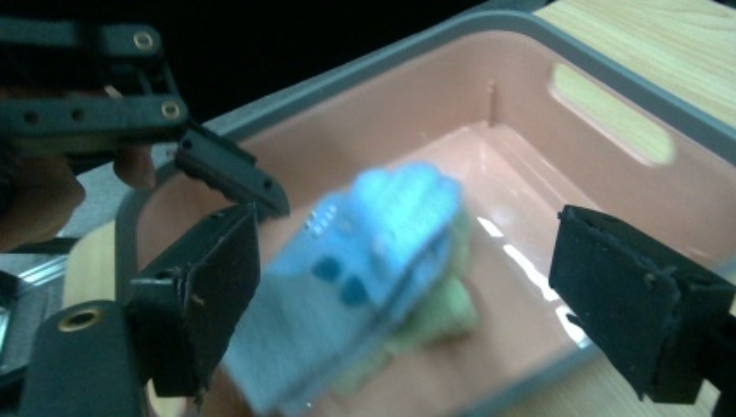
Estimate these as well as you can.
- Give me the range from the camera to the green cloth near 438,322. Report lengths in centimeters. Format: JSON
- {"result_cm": 19.0}
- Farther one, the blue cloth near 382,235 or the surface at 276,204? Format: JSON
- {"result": "blue cloth near 382,235"}
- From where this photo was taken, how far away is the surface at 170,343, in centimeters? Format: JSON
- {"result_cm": 6.2}
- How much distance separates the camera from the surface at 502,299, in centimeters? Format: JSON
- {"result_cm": 22.1}
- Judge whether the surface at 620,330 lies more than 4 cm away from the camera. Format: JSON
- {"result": true}
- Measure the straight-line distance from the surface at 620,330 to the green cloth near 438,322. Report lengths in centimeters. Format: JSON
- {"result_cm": 12.4}
